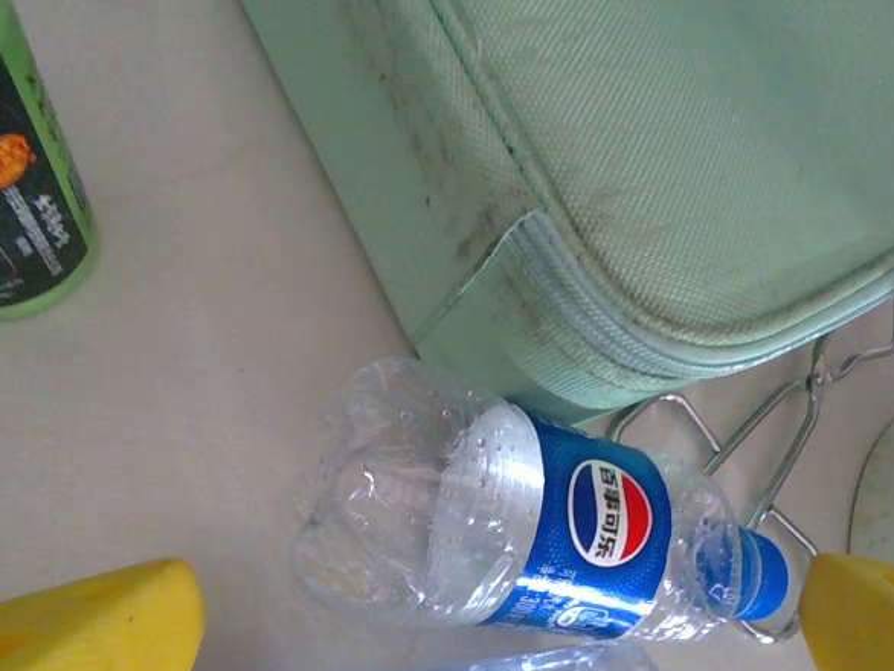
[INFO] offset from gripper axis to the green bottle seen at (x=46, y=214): 10 centimetres to the left, 5 centimetres up
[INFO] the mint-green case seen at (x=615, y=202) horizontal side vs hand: Right
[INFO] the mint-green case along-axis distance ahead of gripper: 7 centimetres
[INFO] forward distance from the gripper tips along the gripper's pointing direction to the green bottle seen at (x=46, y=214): 6 centimetres
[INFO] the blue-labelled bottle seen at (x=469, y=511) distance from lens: 13 centimetres
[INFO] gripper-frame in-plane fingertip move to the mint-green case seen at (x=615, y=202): 3 centimetres to the right, 5 centimetres up
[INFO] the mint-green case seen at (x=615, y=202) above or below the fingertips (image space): Above
